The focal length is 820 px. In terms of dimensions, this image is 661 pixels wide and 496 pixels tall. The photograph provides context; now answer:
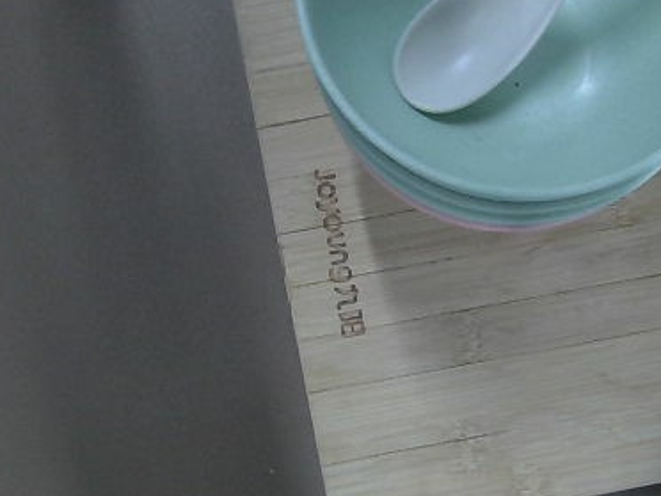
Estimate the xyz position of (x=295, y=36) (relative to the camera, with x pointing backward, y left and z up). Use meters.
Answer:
(-0.358, 0.014, 0.089)

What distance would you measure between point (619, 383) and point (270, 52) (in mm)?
202

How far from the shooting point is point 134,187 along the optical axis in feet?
1.20

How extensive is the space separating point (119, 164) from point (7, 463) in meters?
0.14

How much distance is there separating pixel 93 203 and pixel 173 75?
0.07 meters

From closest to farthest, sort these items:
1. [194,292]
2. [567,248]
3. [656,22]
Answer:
[656,22], [567,248], [194,292]

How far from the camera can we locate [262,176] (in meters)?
0.36

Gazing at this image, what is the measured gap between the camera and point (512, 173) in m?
0.27

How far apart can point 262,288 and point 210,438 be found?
6.8 cm

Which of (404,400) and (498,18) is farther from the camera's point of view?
(404,400)

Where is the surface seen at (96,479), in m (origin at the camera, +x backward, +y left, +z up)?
(-0.358, 0.100, -0.100)

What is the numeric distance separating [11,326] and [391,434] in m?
0.17

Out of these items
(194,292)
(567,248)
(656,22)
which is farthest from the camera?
(194,292)

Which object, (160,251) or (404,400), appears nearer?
(404,400)

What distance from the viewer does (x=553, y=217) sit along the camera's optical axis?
252mm

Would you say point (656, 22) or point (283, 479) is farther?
point (283, 479)

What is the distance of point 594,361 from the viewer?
0.33 m

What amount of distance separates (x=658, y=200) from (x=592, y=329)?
0.06 meters

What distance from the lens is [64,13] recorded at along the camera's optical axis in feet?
1.23

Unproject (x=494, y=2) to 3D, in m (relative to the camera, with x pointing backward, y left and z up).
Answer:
(-0.278, -0.055, 0.082)

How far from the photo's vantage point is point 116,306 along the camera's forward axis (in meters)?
0.36

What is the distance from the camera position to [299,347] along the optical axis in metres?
0.35

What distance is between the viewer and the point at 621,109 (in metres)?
0.27
